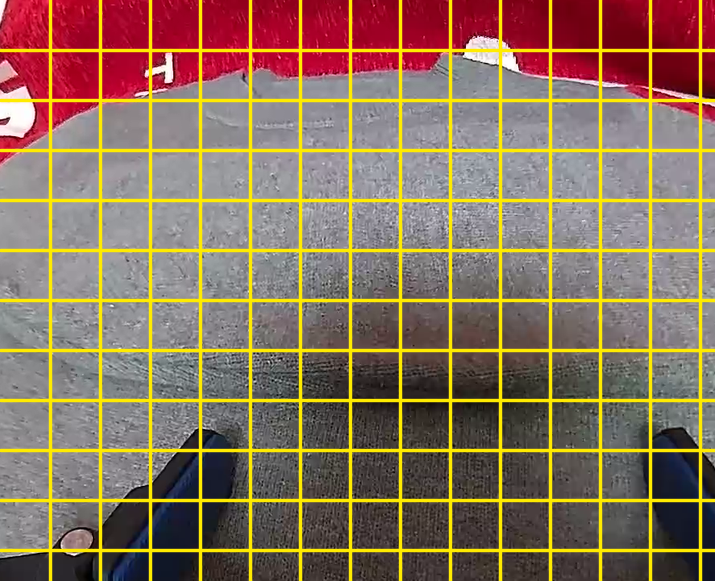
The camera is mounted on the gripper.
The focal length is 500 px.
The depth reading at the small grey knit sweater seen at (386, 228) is 6.4 inches.
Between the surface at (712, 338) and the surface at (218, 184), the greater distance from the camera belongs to the surface at (218, 184).
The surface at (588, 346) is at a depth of 4.6 inches.
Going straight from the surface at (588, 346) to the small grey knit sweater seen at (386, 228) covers 3.0 inches.
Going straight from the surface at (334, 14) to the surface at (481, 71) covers 4.3 inches.
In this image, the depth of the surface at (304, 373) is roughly 4.9 inches.
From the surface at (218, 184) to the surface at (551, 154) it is 5.4 inches.
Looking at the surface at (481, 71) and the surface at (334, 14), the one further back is the surface at (334, 14).
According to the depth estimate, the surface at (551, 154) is 7.3 inches from the camera.
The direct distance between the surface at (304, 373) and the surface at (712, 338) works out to 4.5 inches.
